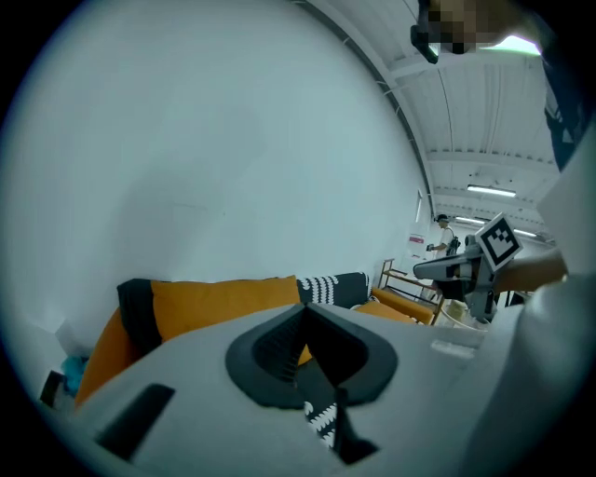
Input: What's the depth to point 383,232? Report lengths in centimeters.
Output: Roughly 137 cm
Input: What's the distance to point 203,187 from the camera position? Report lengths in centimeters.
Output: Roughly 42 cm
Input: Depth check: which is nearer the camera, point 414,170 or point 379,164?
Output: Point 379,164
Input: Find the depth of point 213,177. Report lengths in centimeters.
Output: Roughly 43 cm
